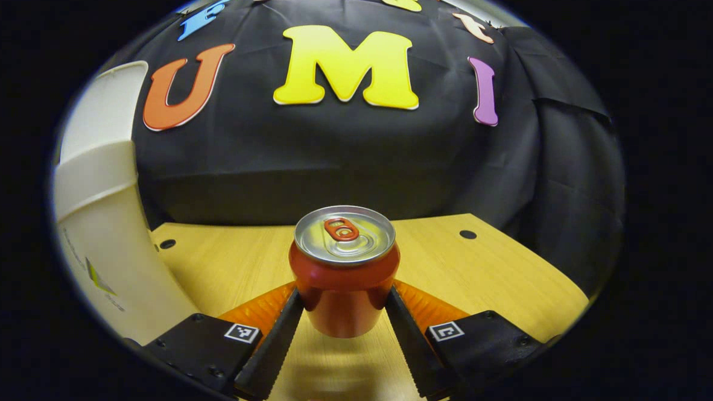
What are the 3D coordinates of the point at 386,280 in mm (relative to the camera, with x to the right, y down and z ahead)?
(16, 47, 92)

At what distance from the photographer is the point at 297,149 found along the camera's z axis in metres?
0.407

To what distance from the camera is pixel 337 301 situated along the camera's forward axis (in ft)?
0.292

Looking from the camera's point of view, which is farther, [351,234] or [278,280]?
[278,280]

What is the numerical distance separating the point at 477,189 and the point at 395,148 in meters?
0.368

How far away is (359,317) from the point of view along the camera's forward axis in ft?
0.339

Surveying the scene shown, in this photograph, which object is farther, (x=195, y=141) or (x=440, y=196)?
(x=440, y=196)

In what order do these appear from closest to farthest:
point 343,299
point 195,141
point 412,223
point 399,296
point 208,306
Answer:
point 343,299, point 399,296, point 208,306, point 195,141, point 412,223

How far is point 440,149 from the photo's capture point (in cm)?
48.3

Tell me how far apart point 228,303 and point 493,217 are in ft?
2.997

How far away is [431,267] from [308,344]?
27.7 cm

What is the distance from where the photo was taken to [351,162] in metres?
0.450

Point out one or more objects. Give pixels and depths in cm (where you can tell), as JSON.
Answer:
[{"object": "orange-red pop can", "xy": [344, 271], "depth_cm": 8.4}, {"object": "white garbage bin", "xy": [105, 241]}, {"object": "wooden table", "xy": [494, 271], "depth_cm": 32.5}]

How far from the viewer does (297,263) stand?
3.62 inches

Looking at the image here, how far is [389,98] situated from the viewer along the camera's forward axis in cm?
40.3

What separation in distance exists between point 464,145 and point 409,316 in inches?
22.61

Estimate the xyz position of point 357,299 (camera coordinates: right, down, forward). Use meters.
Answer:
(0.001, 0.059, 0.089)

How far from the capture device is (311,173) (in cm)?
43.8
